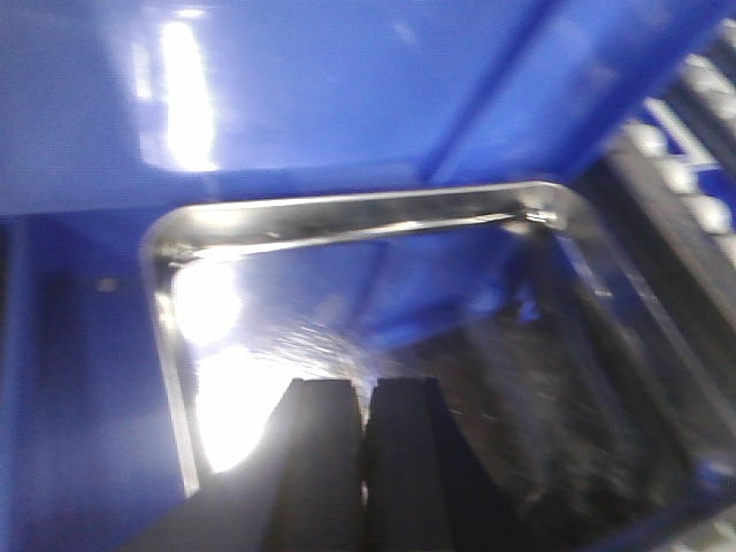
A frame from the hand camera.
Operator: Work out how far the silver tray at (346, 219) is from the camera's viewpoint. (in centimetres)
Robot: Looks like 36.7 centimetres.
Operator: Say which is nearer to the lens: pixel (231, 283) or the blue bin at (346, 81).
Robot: The blue bin at (346, 81) is closest.
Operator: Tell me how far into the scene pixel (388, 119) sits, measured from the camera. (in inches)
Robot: It's about 12.7 inches away.
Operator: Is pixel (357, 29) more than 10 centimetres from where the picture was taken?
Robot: yes
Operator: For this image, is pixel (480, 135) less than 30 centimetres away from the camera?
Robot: no
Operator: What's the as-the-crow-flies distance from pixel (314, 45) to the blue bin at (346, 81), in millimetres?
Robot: Best guess: 32 millimetres.
